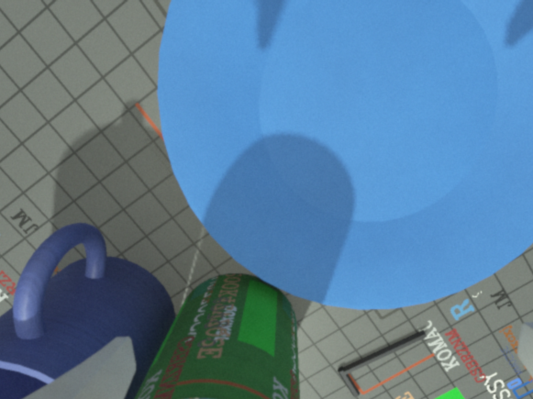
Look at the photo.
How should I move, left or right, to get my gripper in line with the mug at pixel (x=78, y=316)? Left, as far as I can tell.
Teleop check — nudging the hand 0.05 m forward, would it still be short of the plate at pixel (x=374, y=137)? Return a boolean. true
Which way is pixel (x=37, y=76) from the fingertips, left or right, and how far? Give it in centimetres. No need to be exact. Close to 14 cm to the left.
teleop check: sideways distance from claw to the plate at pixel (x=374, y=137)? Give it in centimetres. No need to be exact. 4 cm to the right to line up with the plate at pixel (x=374, y=137).
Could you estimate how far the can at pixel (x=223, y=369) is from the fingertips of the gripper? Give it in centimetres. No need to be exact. 6 cm.
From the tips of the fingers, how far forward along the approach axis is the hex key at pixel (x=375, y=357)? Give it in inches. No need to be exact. I'd say 5 in.
